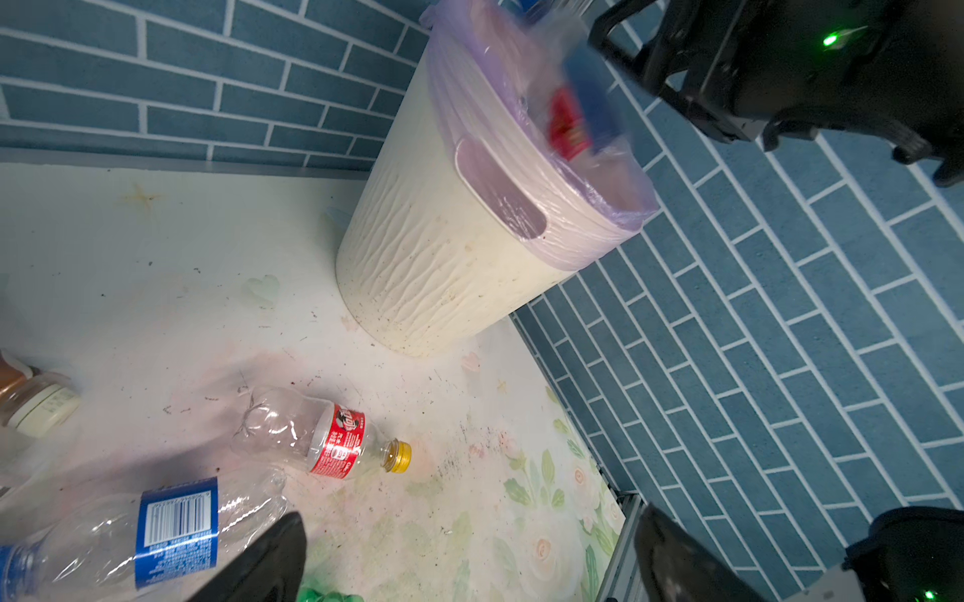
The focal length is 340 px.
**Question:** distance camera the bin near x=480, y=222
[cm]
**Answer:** 29

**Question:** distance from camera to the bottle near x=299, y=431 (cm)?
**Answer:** 30

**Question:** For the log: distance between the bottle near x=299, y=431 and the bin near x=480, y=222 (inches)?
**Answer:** 9

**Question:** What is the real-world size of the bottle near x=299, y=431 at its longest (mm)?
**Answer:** 160

